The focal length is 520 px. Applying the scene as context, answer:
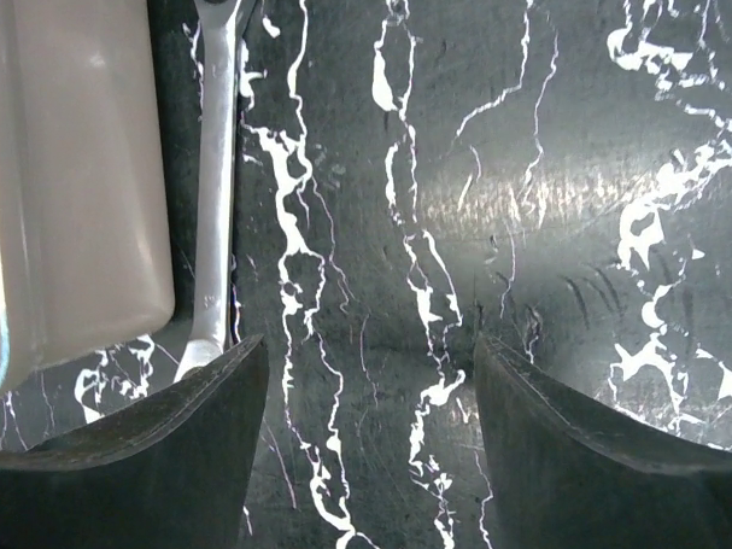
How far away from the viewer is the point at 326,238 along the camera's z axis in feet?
0.805

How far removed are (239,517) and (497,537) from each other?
150 millimetres

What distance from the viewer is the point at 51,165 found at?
0.193 m

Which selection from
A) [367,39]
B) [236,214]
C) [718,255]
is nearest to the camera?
[718,255]

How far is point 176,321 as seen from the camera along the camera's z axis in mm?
273

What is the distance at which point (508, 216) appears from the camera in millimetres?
220

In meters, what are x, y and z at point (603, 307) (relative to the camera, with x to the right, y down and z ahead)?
(0.096, 0.013, 0.209)

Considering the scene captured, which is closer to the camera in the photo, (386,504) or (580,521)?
(580,521)

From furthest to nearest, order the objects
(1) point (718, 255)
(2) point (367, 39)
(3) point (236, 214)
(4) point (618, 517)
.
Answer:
(3) point (236, 214) > (2) point (367, 39) > (1) point (718, 255) > (4) point (618, 517)

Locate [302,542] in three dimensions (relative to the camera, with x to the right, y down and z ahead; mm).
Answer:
(-31, 131, 253)

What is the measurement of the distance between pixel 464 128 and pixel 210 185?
124 millimetres

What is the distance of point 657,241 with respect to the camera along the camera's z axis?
0.202 meters

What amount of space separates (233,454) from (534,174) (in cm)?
16.4

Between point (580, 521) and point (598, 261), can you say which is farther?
point (598, 261)

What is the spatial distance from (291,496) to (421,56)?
0.215 meters

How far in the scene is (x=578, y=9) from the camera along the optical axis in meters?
0.209

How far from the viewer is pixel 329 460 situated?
0.248 m

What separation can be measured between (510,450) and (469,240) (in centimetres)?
12.9

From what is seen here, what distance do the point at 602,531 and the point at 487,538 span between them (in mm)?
183

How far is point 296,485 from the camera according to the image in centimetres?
25.4

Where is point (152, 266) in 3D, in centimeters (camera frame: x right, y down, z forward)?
(-10.0, -0.4, 24.6)

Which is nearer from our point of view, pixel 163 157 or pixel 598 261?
pixel 598 261

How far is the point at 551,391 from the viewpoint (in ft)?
0.322
